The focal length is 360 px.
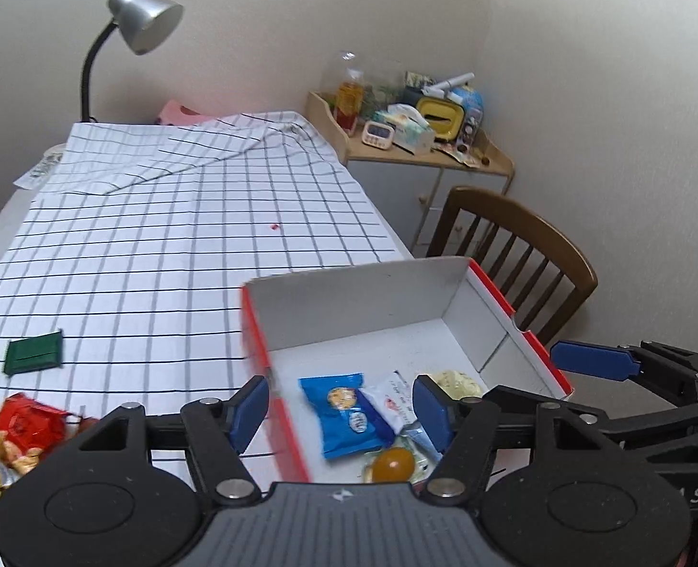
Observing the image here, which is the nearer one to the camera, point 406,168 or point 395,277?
point 395,277

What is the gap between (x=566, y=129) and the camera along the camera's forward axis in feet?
2.769

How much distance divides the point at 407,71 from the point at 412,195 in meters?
0.467

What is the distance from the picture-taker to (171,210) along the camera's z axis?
0.561m

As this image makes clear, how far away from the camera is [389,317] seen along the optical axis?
44.6cm

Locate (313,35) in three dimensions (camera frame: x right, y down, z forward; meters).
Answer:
(-0.099, -0.730, 0.865)

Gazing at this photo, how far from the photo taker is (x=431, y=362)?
0.434 meters

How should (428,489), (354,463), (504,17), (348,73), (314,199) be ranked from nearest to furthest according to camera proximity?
(428,489), (354,463), (314,199), (348,73), (504,17)

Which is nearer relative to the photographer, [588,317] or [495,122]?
[588,317]

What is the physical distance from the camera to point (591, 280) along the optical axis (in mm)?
716

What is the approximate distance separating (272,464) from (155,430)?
25.4cm

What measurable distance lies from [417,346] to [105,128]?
0.857 m

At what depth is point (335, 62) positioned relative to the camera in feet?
2.866

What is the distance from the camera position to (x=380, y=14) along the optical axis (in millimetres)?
872

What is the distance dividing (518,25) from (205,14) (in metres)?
0.984

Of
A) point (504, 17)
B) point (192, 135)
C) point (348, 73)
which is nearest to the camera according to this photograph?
point (192, 135)

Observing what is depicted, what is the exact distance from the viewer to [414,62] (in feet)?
3.358

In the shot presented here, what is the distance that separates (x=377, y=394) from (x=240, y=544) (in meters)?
0.310

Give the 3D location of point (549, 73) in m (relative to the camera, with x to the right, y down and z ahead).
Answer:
(0.620, -0.654, 0.839)

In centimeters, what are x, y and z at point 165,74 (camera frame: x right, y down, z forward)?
(-50.5, -59.2, 78.3)

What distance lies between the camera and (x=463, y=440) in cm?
7.9

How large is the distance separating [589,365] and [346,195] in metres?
0.609

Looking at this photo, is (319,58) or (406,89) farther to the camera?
(406,89)
